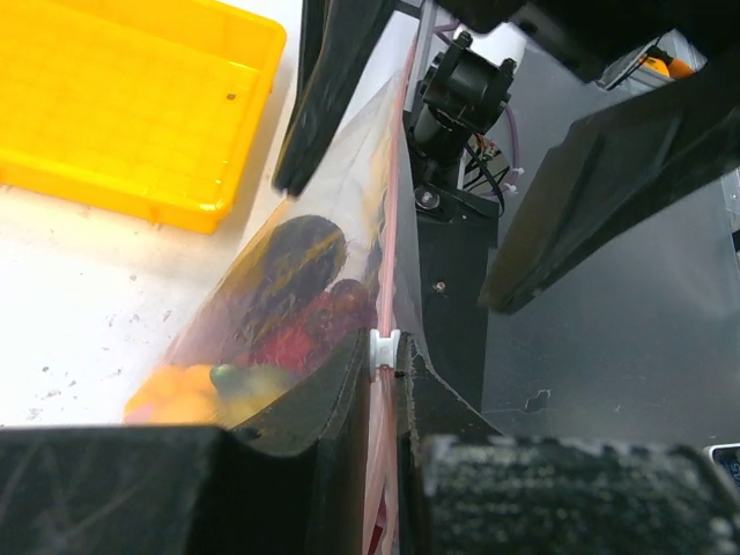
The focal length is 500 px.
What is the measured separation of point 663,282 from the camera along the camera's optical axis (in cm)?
60.6

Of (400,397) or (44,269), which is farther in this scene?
(44,269)

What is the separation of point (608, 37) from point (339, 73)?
0.318 ft

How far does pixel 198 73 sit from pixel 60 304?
280 mm

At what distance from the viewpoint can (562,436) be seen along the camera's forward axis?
478 millimetres

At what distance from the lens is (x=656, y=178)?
125 millimetres

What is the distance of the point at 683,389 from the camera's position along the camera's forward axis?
54.4 cm

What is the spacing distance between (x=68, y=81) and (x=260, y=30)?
0.191 metres

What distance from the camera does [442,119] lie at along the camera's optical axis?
51.8 centimetres

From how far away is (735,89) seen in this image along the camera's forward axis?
0.372ft

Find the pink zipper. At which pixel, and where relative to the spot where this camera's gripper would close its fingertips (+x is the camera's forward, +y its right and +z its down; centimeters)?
[390, 278], offset (-1.0, 0.1, -1.9)

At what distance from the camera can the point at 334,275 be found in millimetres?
175

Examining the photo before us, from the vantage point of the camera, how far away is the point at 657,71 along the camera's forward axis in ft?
2.686

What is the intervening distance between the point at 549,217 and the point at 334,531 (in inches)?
4.71

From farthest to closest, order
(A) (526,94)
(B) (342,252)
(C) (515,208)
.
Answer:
(A) (526,94)
(C) (515,208)
(B) (342,252)

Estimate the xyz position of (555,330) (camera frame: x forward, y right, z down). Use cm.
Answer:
(53.1, 20.2, 5.7)

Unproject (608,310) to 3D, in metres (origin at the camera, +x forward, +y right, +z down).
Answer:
(0.563, 0.278, 0.038)

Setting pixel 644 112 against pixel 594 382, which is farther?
pixel 594 382
